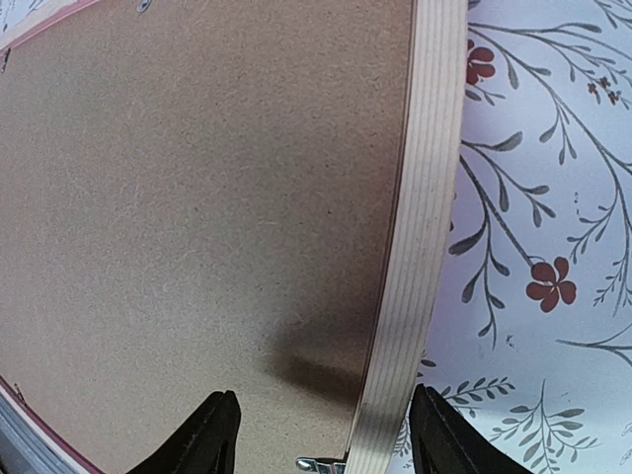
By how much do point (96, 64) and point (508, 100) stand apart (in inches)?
6.84

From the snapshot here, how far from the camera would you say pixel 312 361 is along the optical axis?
0.108m

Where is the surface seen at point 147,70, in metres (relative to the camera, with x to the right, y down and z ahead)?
(-0.069, -0.067, 0.114)

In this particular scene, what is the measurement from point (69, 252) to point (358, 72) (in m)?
0.157

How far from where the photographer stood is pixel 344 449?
109mm

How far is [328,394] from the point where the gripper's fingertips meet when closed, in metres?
0.015

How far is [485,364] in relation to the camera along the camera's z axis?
9.9 centimetres

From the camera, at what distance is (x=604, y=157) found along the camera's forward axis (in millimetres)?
79

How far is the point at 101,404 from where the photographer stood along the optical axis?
15.0 cm

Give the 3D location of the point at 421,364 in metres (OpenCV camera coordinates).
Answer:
(0.035, 0.044, 0.106)

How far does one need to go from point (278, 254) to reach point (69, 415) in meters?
0.210

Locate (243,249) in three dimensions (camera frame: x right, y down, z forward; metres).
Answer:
(-0.025, 0.005, 0.110)

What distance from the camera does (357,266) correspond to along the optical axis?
0.101m

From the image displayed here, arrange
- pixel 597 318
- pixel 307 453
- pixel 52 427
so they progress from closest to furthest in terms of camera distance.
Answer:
pixel 597 318
pixel 307 453
pixel 52 427

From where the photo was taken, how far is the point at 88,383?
150 mm

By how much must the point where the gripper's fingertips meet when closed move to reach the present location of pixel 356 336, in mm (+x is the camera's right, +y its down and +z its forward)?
(11, -20, 10)

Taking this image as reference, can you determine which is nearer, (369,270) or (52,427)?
(369,270)

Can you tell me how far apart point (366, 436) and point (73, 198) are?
0.163 m

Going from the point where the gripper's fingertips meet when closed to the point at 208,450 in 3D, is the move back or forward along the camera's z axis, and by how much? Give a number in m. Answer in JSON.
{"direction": "back", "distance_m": 0.022}

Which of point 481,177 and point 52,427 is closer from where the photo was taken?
point 481,177

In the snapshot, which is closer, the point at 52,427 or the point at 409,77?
the point at 409,77

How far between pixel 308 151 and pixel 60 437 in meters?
0.291

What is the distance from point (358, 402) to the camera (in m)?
0.105

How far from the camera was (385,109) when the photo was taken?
9.3 cm

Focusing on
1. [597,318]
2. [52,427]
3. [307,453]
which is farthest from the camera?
[52,427]

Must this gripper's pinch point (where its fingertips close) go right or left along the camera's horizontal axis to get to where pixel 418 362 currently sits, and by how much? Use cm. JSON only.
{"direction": "right", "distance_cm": 2.7}

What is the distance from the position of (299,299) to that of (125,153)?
0.092m
